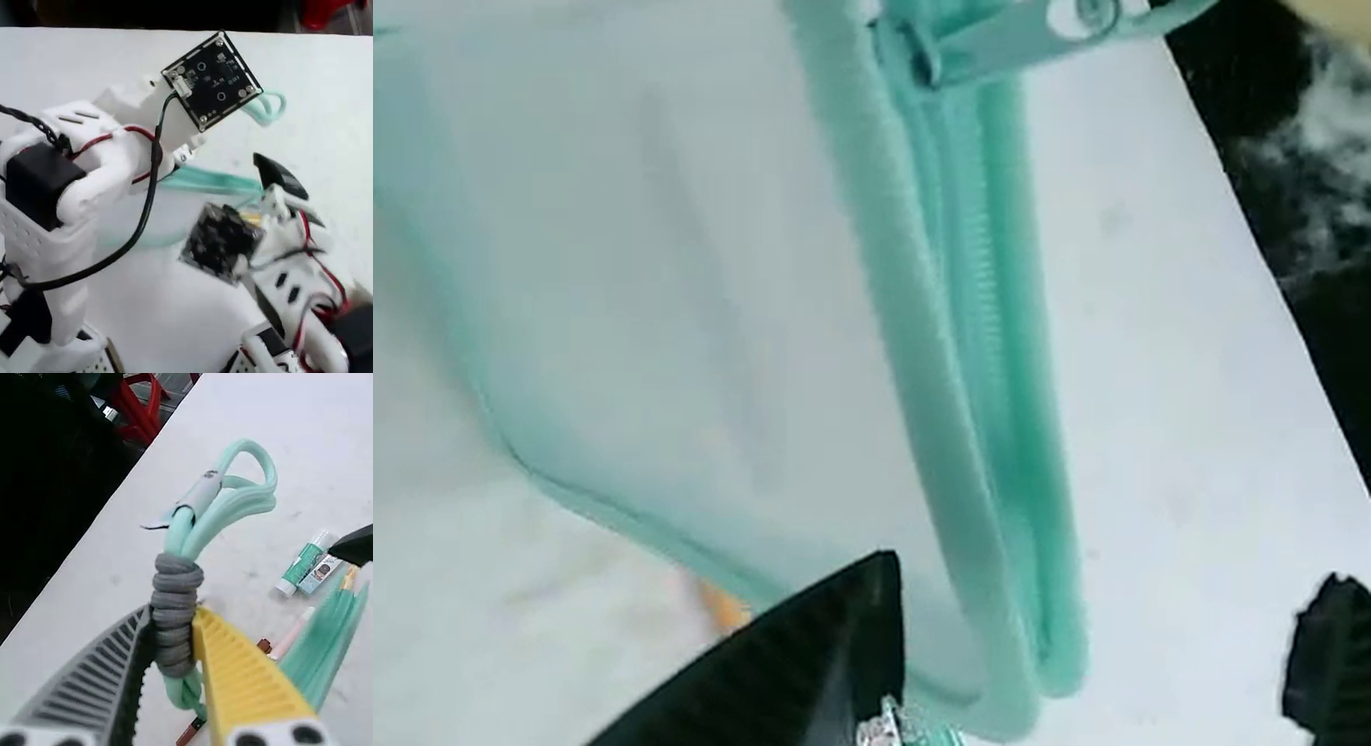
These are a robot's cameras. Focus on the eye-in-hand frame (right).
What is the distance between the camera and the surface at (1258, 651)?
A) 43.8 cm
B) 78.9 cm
A
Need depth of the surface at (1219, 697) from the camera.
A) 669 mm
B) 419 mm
B
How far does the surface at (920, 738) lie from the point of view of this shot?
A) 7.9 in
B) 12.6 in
B
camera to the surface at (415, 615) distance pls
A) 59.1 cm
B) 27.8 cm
B
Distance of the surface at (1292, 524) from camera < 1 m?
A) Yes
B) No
A
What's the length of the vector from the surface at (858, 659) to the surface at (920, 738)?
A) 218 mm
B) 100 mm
A
